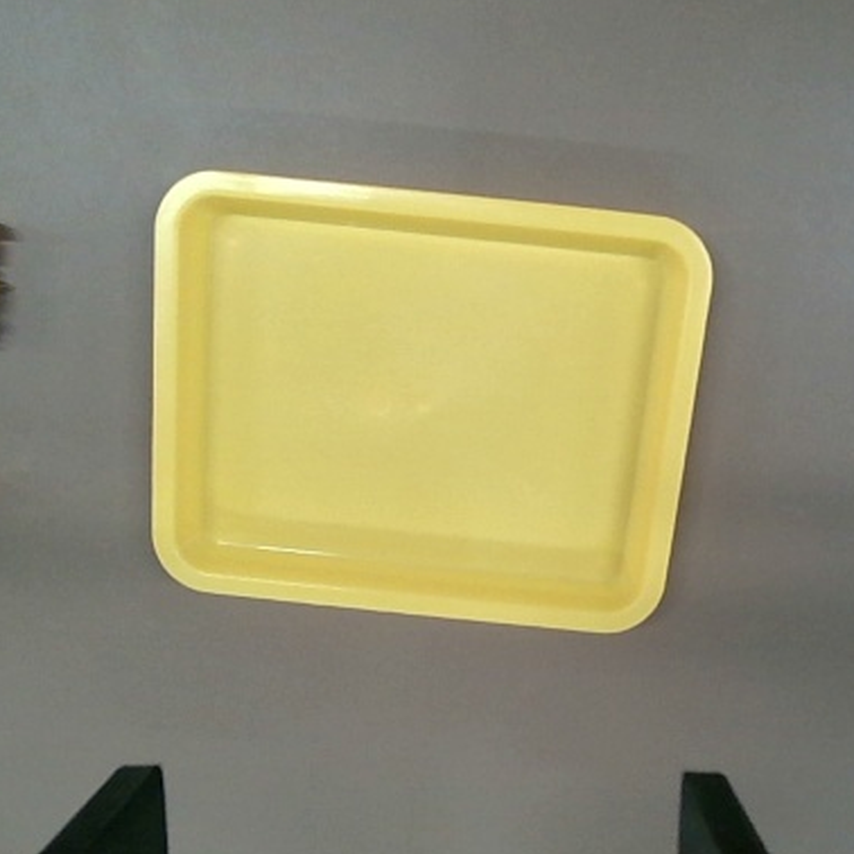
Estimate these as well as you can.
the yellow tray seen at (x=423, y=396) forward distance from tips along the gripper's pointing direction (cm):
41
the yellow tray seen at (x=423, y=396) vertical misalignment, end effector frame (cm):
6 up
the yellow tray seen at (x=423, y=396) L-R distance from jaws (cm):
3 to the left
